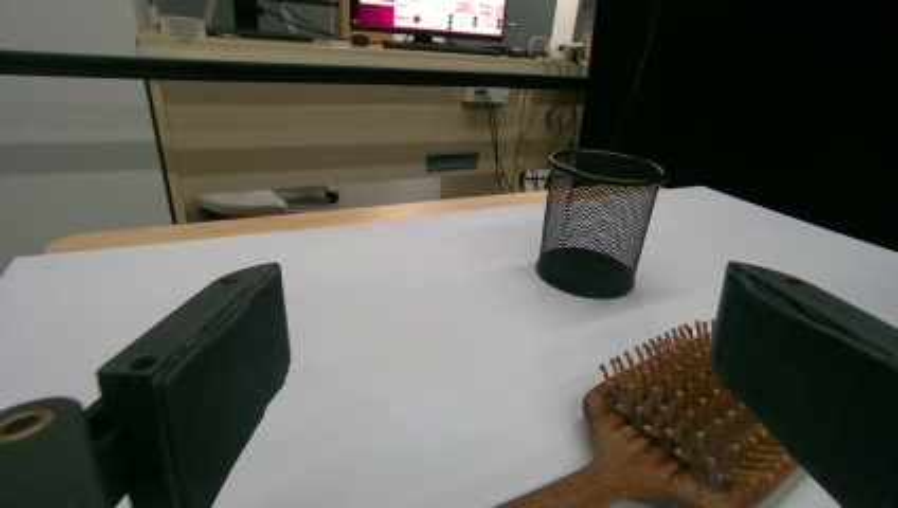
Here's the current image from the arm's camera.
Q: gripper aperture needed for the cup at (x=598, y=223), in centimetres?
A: I'd say 7.8 centimetres.
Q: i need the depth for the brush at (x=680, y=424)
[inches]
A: Roughly 8.2 inches from the viewpoint.
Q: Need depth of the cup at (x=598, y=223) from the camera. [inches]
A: About 13.3 inches from the camera.
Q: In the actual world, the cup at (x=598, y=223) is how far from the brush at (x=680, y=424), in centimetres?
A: roughly 16.5 centimetres
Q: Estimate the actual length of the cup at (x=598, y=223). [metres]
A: Somewhere around 0.125 metres.
